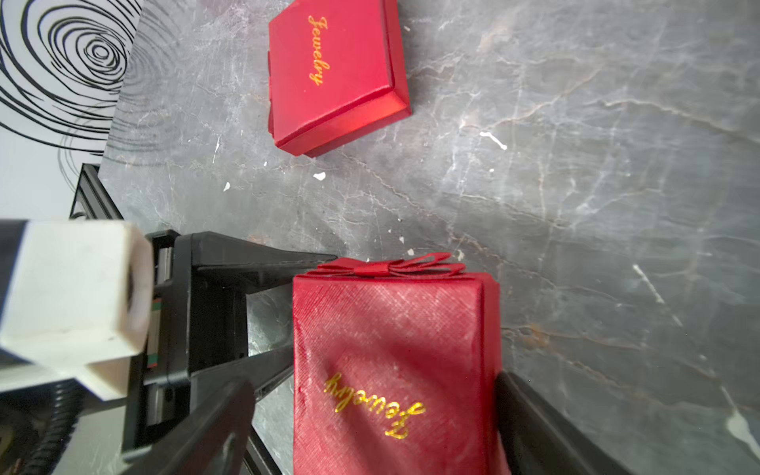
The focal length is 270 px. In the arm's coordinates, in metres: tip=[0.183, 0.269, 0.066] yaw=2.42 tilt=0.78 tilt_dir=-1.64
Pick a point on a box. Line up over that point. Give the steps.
Box: at (390, 337)
Where the gripper would land: (375, 387)
Error right in the image ~ 0.007 m
Error up in the image ~ 0.017 m
Image right, in the arm's axes = (cos(yaw), sin(yaw)) = (cos(2.42), sin(2.42)) = (-0.751, 0.661)
Image up, in the arm's axes = (-sin(yaw), cos(yaw)) = (-0.661, -0.751)
Move = error right * image right + error up * image up = 0.007 * (-0.751, 0.661) + 0.017 * (-0.661, -0.751) = (-0.016, -0.008) m
Goal = tip + move = (0.183, 0.269) + (-0.016, -0.008) = (0.167, 0.261) m
Distance to move = sqrt((-0.016)**2 + (-0.008)**2) = 0.018 m
Lined up before moving (within 0.02 m)? 0.018 < 0.02, so yes
